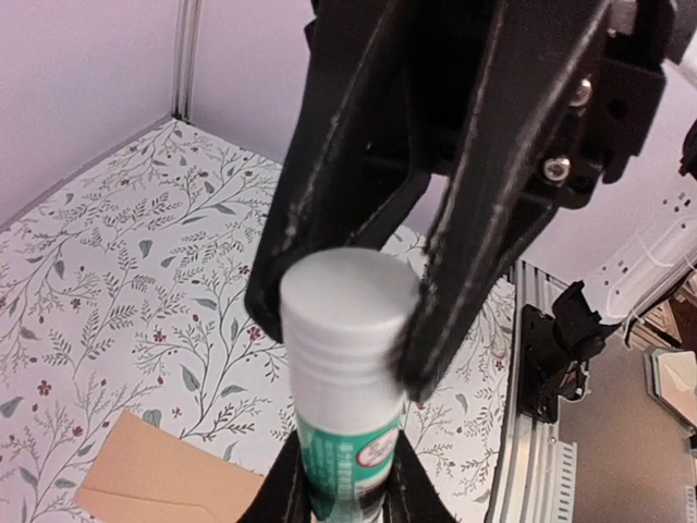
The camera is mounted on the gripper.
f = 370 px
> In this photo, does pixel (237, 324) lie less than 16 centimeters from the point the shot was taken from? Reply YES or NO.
NO.
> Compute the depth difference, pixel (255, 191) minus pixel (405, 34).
49.3 centimeters.
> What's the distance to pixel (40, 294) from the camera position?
33.4 centimeters.
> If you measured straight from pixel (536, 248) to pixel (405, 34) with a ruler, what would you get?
65.9 centimeters.
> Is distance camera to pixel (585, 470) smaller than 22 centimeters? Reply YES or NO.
NO.
